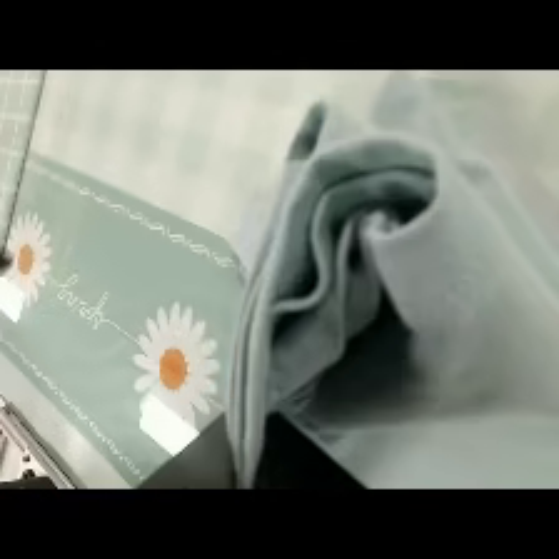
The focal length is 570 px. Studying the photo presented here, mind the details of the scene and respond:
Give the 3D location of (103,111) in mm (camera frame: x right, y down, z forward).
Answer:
(-156, -225, 644)

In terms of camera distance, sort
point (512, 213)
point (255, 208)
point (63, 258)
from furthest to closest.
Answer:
point (63, 258)
point (255, 208)
point (512, 213)

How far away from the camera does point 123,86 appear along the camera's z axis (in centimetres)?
62.0

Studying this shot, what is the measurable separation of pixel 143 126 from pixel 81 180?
12.3 centimetres

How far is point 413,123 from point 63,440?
0.512m

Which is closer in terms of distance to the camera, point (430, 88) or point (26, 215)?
point (430, 88)

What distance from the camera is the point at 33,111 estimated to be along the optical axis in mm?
753

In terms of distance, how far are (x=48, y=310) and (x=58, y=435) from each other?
0.152 metres

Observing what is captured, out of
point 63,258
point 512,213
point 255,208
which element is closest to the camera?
point 512,213

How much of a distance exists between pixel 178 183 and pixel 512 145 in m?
0.306

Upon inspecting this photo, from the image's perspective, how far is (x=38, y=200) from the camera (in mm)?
735

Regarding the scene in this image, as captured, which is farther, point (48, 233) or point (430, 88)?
point (48, 233)

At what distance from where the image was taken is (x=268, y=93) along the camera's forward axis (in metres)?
0.477

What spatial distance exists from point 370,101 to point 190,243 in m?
0.207

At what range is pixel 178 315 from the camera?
539 mm

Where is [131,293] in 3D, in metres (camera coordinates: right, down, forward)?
(-0.115, -0.018, 0.591)

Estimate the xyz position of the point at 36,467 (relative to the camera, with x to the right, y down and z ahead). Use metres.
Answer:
(-0.249, 0.190, 0.690)

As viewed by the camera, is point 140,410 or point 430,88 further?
point 140,410

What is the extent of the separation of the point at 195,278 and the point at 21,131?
0.416m

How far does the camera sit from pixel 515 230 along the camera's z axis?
1.057 ft

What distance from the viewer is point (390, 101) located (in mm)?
390

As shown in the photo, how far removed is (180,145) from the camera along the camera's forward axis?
0.549 meters

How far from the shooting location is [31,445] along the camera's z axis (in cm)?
70.2
